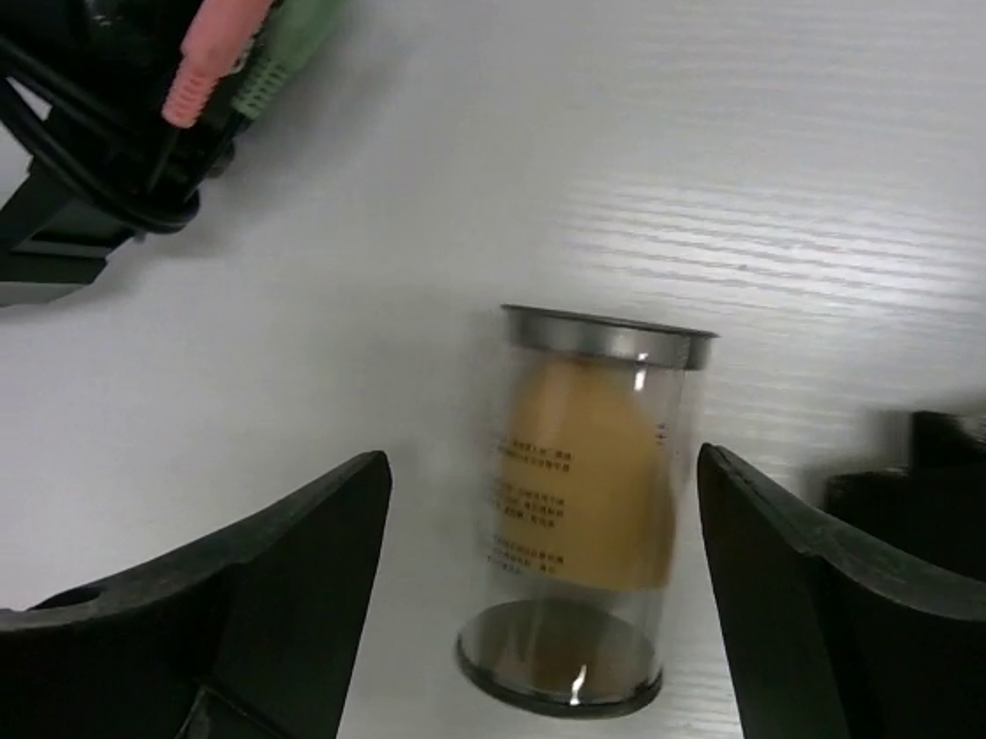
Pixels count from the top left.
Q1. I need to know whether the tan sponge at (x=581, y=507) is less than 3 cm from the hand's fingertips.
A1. yes

